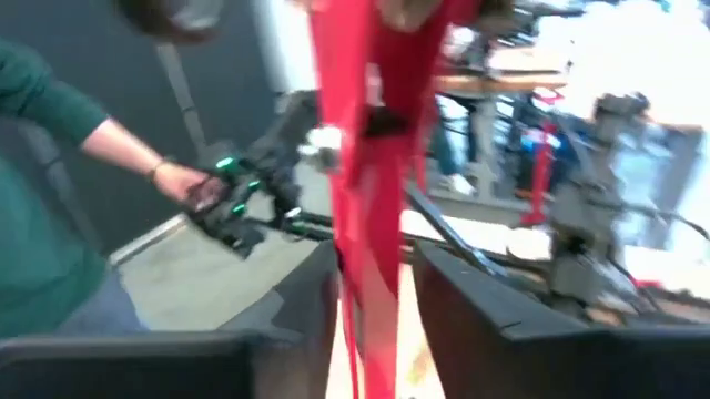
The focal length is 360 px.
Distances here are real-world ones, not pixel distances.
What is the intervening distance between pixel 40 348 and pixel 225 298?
86.67 inches

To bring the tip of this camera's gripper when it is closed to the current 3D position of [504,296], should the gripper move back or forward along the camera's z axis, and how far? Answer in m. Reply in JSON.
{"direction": "back", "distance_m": 0.038}

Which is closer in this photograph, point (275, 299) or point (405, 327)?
point (275, 299)

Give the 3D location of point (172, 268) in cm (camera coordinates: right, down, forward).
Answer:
(-120.0, 45.8, 236.2)

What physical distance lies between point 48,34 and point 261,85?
1.498 m

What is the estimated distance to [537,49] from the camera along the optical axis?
197.2 centimetres

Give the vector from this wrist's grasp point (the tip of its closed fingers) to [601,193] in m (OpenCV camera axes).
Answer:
(0.277, -0.026, 0.306)

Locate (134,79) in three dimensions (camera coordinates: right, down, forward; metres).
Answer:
(-1.373, -0.751, 2.229)

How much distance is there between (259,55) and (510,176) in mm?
2245

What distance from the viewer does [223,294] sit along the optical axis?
2077 mm

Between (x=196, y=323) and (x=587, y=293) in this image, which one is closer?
(x=587, y=293)

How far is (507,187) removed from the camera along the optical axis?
2663 mm

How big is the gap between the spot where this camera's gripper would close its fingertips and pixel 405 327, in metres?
0.539

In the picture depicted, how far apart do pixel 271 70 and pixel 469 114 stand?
175.4 cm

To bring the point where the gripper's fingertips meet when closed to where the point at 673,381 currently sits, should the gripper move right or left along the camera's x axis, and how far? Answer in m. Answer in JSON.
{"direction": "right", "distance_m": 0.022}

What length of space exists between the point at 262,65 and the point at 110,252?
72.72 inches

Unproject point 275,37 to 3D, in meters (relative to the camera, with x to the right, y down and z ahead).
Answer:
(-0.689, -1.420, 3.135)

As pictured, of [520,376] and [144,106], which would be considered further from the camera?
[144,106]

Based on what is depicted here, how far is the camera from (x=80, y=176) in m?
2.118

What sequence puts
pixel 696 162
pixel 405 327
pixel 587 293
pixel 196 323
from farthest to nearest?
pixel 196 323 > pixel 696 162 > pixel 405 327 > pixel 587 293

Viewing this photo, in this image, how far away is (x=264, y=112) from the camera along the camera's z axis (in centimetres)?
320.4

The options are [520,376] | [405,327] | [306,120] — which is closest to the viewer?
[520,376]

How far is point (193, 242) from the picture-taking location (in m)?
2.614

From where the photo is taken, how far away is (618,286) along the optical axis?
597mm

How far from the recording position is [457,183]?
2.828 meters

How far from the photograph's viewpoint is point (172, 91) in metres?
2.460

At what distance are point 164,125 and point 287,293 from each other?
2.780 m
